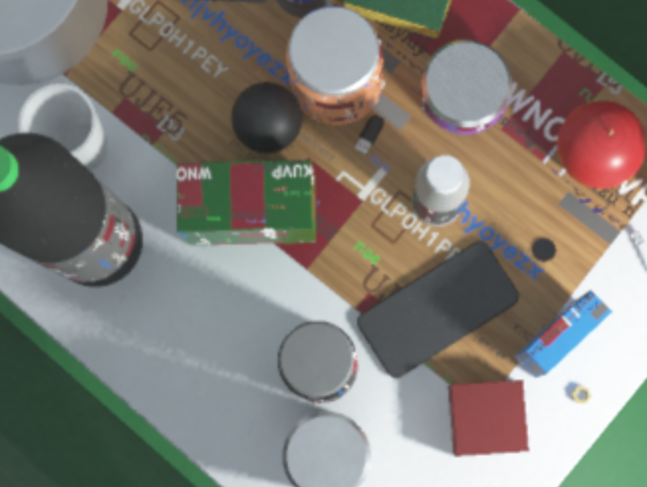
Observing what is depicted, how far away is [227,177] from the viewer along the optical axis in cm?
101.8

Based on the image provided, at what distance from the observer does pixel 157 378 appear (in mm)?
1067

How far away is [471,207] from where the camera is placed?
108.2cm

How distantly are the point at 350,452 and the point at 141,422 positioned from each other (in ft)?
3.378

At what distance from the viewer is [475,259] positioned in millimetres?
1065

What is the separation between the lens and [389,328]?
1.057 metres

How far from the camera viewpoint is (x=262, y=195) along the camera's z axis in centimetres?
101.4

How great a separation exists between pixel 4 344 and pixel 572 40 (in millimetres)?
1079

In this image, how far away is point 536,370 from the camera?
3.314 ft

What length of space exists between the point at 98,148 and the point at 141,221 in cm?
8.4

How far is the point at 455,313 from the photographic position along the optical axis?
1058mm

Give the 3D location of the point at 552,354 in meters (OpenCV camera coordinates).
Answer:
(0.199, 0.097, 0.980)

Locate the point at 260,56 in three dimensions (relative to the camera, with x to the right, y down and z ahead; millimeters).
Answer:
(-61, -182, 1114)

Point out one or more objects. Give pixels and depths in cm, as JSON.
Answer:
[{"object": "can", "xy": [465, 86], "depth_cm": 106.5}]
